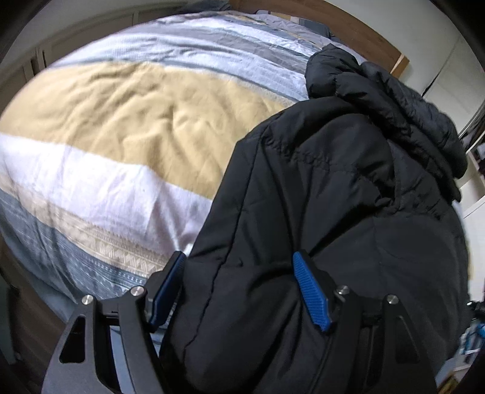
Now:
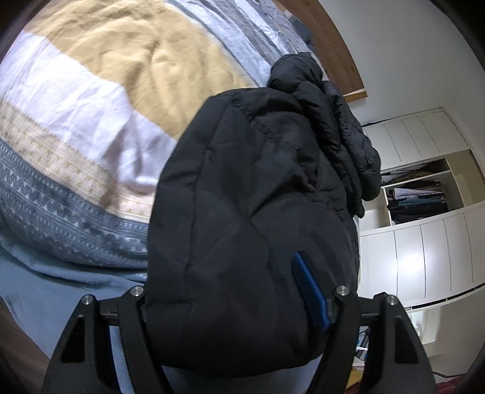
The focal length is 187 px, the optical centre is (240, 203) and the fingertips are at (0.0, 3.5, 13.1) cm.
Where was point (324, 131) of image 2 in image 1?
[386, 119]
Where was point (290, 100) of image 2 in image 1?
[332, 104]
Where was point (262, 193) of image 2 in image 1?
[316, 239]
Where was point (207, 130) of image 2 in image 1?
[237, 191]
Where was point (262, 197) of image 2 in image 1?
[317, 241]
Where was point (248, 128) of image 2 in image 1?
[287, 168]
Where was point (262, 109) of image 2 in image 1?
[301, 134]
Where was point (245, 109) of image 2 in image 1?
[279, 144]
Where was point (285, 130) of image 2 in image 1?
[334, 146]
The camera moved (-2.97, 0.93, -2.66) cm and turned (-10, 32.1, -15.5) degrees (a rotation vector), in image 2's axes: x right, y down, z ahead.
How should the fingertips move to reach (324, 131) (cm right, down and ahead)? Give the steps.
Same point in image 1: (386, 119)
Lens distortion: too large to triangulate
Estimated depth ≈ 25.7 cm
Right of the camera ≈ 13.2 cm
Down from the camera ≈ -11.3 cm
From the fingertips = (right, down, depth) - fingertips = (13.2, -11.3, 25.7) - (0.0, 3.5, 13.1) = (13.2, -14.8, 12.6) cm
Is that point where the fingertips would close? no
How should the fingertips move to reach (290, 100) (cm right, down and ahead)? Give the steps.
Same point in image 1: (332, 104)
Lens distortion: too large to triangulate
Estimated depth ≈ 19.7 cm
Right of the camera ≈ 6.0 cm
Down from the camera ≈ -12.6 cm
From the fingertips = (right, down, depth) - fingertips = (6.0, -12.6, 19.7) - (0.0, 3.5, 13.1) = (6.0, -16.1, 6.6) cm
Is that point where the fingertips would close? no
